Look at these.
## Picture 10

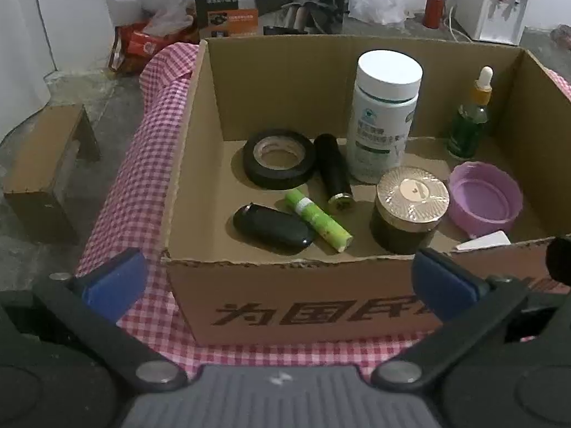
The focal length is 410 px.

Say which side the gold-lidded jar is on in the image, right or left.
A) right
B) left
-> A
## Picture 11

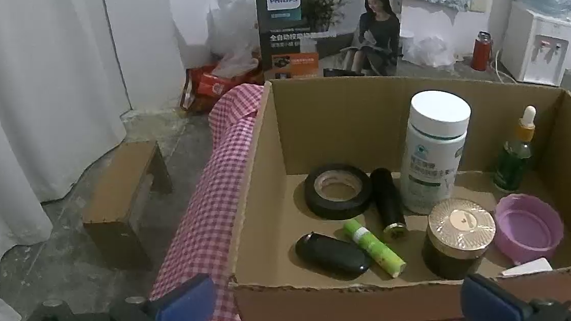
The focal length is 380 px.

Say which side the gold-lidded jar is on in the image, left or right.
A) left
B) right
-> B
